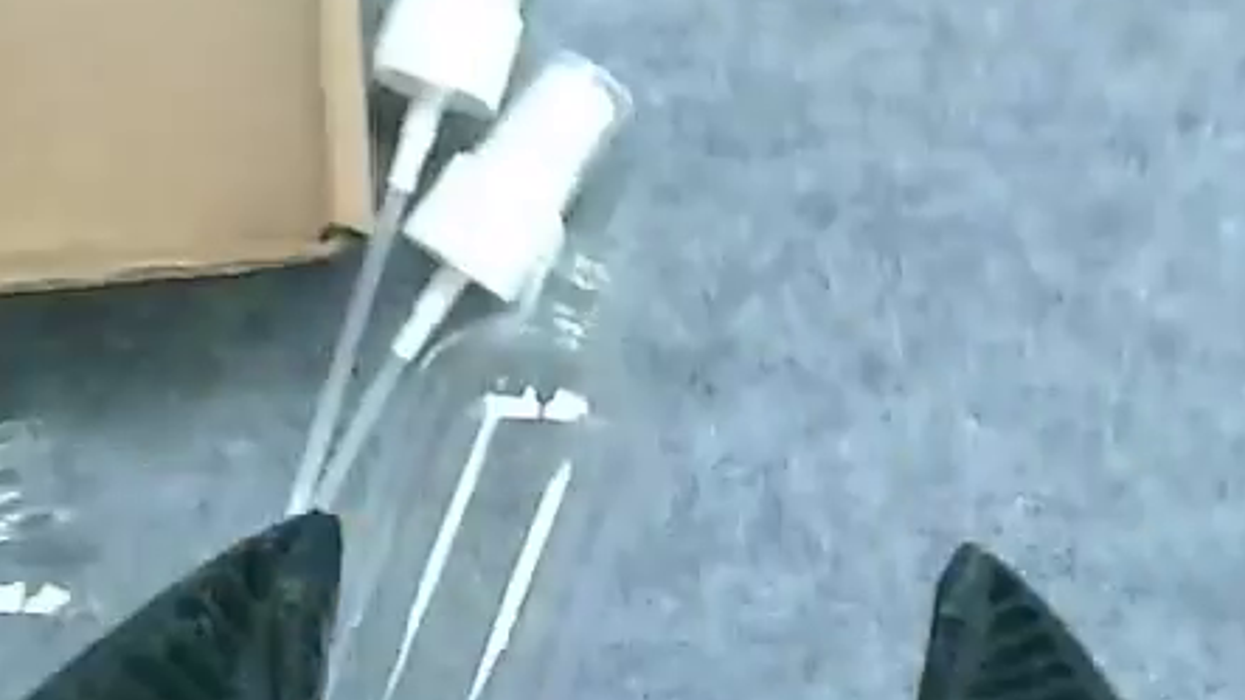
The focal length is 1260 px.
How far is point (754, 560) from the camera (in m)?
0.223
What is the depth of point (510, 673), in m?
0.225
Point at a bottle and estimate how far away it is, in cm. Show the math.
Position in the image: (490, 487)
Opposite edges: (360, 565), (576, 636)
Apparent size = √((576 − 360)² + (636 − 565)²) = 227 px
Real size ≈ 4.0 cm
Distance = focal length × real size / apparent size = 1260 × 4.0 / 227 = 22.2 cm
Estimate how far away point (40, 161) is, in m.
0.223
